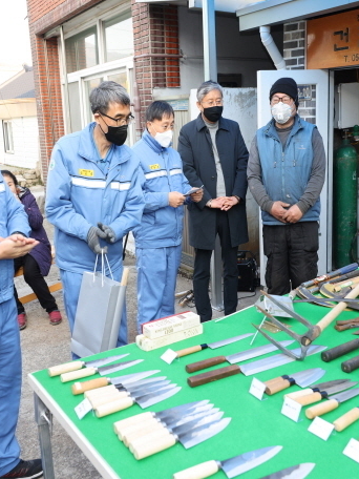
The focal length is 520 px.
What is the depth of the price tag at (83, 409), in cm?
189.3
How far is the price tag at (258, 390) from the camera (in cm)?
196.8
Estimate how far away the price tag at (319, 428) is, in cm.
172.8
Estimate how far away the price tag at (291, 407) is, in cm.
182.2
